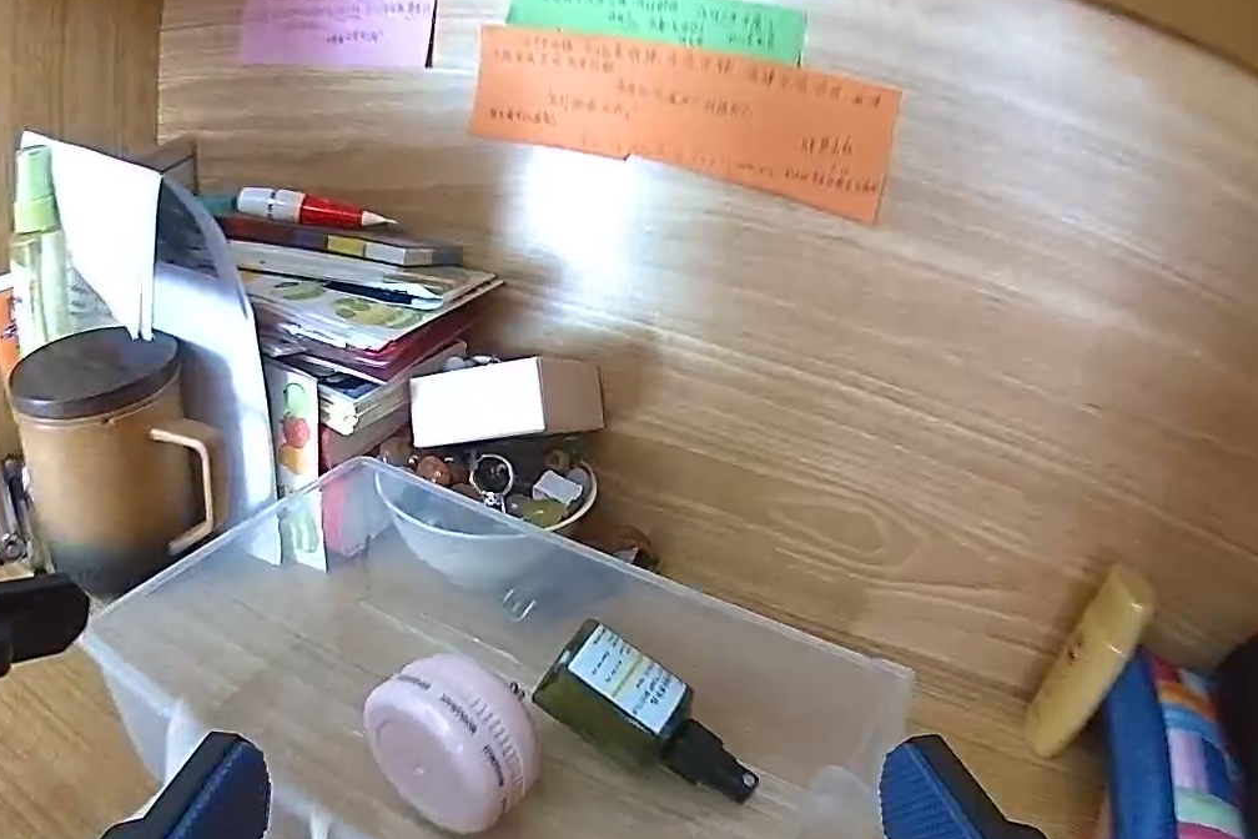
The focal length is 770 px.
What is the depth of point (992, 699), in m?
0.364
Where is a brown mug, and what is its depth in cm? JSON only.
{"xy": [121, 473], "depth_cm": 31.1}
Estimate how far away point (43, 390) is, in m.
0.286
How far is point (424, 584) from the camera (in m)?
0.373
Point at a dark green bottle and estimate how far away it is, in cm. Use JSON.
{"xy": [628, 704], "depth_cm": 27.9}
